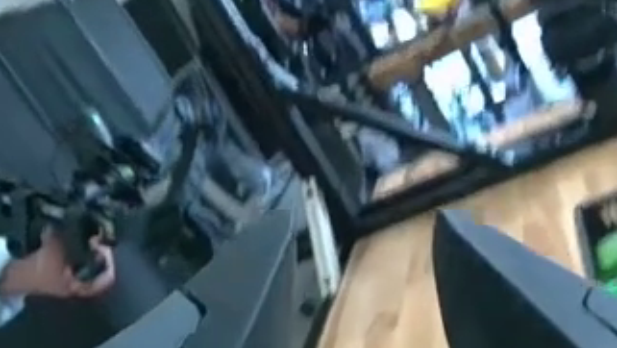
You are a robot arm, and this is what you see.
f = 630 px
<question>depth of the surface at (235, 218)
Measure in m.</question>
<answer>Measured from the camera, the surface at (235, 218) is 2.79 m away.</answer>
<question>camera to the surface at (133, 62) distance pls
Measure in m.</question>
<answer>The z-distance from the camera to the surface at (133, 62) is 3.87 m.</answer>
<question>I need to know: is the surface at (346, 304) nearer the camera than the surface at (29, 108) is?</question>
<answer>yep</answer>
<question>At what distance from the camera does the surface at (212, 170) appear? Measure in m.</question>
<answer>The depth at the surface at (212, 170) is 2.77 m.</answer>
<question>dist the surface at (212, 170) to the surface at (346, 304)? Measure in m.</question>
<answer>The Euclidean distance from the surface at (212, 170) to the surface at (346, 304) measures 2.10 m.</answer>
